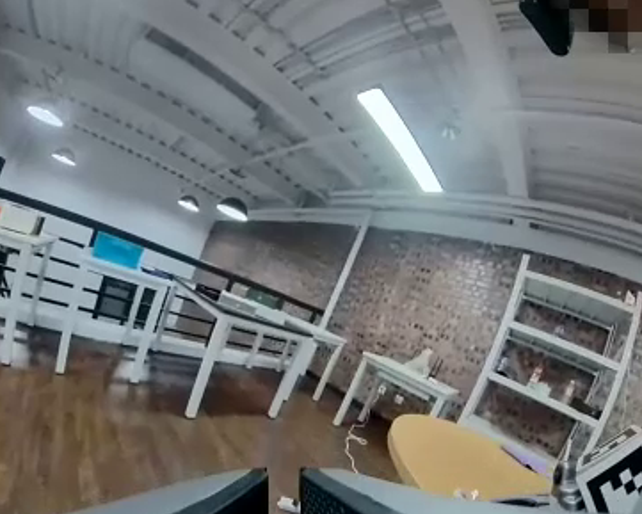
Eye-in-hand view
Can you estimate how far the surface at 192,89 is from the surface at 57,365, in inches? Somewhere around 111.9 in.
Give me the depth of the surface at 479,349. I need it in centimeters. I'd say 243.3 cm.
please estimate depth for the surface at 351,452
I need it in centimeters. Maybe 167.4 cm.
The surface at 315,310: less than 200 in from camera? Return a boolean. True
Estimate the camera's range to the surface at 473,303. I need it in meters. Estimated at 2.670 m.
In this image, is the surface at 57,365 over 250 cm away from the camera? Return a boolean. False
